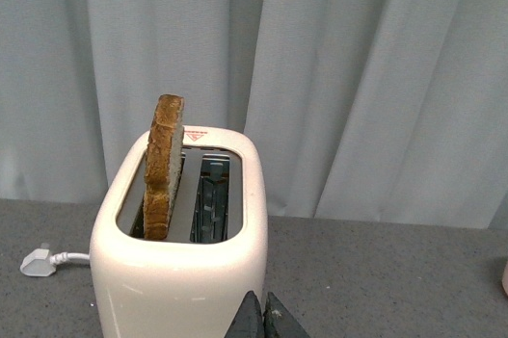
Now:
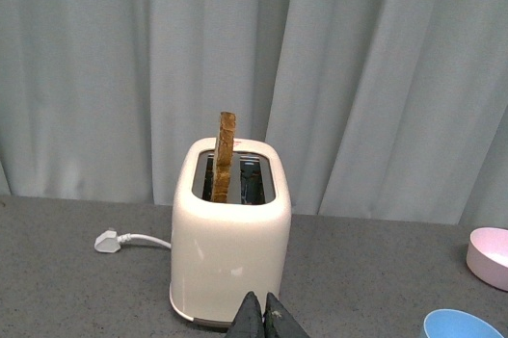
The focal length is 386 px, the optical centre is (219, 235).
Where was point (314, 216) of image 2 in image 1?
[309, 219]
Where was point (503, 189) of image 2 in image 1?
out of view
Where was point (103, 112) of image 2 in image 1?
[34, 89]
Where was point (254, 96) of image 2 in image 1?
[231, 68]
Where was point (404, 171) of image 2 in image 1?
[424, 165]
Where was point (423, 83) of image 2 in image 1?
[458, 48]
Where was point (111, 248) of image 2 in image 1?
[43, 272]
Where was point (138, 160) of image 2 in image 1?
[86, 151]
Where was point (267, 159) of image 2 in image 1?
[240, 158]
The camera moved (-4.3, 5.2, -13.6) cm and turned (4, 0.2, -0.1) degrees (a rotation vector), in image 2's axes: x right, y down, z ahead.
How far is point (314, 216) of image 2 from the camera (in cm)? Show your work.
In image 1: (309, 219)
Lens distortion: small
Without the rotation = (309, 219) rotated by (-4, -0.2, 0.1) degrees = (308, 246)
Parallax in y = 246 - 216 = 30 px
Pixels from centre = 246 - 235 = 11 px
Depth = (focal length * move down - pixels from centre * move ahead) / parallax = (386 * 5.2 - 11 * (-13.6)) / 30 = (2007.2 - (-149.6)) / 30 = 2156.8 / 30 = 71.9 cm
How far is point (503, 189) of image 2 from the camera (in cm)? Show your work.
In image 1: out of view, so can't triangulate
Depth: about 67.3 cm
